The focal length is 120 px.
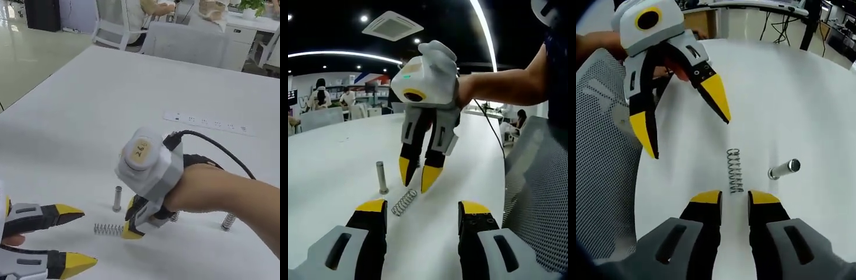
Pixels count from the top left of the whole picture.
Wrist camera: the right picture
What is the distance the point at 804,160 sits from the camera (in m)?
0.14

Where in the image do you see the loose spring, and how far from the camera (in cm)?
(734, 169), 14.5 cm

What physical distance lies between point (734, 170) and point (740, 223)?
66 mm

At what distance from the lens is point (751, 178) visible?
0.14 m

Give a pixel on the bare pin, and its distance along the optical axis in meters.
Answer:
(784, 169), 0.092 meters

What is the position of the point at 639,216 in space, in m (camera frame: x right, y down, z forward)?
(-0.121, 0.115, 0.135)

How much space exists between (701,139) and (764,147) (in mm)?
84

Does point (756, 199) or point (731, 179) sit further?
point (731, 179)

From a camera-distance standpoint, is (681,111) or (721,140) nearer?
(721,140)

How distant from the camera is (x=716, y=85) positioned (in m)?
0.11

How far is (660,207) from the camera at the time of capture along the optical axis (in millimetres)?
137

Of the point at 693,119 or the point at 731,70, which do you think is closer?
the point at 693,119

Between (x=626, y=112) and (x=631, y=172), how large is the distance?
11.3cm

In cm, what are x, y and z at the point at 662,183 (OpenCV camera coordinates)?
(-7.4, 5.9, 15.1)

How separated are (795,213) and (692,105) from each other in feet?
0.72

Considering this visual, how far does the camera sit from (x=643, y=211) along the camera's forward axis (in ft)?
0.45

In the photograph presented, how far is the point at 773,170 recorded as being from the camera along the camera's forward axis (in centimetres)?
12.7

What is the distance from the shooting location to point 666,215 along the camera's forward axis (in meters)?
0.13

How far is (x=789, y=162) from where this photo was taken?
8.5 centimetres
